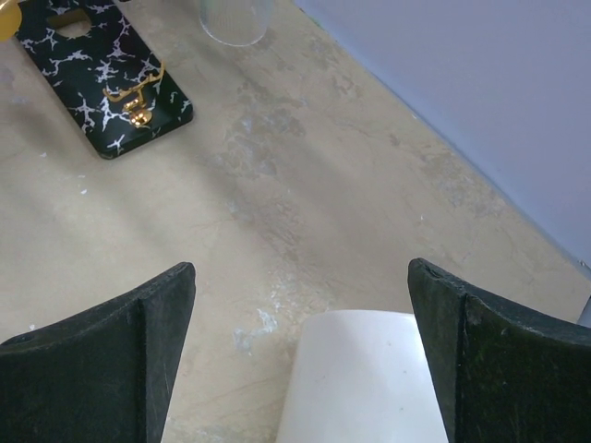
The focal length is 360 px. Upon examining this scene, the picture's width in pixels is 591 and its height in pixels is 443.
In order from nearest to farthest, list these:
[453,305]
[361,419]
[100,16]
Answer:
[453,305] < [361,419] < [100,16]

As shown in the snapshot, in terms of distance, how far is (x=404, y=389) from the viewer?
0.732 ft

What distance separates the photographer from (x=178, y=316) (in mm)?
130

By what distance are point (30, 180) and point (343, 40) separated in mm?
526

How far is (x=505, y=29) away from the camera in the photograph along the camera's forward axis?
46.9cm

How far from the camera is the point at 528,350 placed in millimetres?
70

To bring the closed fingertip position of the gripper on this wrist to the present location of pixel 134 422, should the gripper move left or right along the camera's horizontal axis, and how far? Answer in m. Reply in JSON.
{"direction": "left", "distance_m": 0.044}

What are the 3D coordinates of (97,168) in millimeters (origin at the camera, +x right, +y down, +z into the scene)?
(-263, -75, 462)

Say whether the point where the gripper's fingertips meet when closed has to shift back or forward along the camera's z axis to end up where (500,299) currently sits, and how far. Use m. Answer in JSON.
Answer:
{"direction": "back", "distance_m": 0.050}

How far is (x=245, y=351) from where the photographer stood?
43.0 centimetres

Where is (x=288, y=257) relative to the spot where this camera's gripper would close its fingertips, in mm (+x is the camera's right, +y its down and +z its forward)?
(-16, 26, 331)

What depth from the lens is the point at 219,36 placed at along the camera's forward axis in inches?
22.39

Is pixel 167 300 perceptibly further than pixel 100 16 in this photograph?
No

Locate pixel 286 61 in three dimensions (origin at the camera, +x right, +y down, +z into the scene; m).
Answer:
(-0.025, -0.271, 0.592)

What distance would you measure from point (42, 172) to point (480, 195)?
633 millimetres

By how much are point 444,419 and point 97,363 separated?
103mm

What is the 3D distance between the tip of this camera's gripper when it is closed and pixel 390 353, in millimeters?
124

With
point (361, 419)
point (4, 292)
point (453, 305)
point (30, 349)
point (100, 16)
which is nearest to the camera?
point (30, 349)

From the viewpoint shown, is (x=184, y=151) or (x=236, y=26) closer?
(x=184, y=151)

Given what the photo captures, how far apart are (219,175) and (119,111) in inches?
6.07

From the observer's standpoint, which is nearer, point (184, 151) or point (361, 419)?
point (361, 419)

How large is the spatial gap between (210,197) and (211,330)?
17.2 cm

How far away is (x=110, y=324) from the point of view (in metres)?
0.09

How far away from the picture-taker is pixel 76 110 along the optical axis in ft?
1.52

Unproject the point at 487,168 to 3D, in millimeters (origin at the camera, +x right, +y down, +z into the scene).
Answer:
(314, -98, 610)

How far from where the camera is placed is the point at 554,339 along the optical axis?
6.6 centimetres

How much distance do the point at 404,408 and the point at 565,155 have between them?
489mm
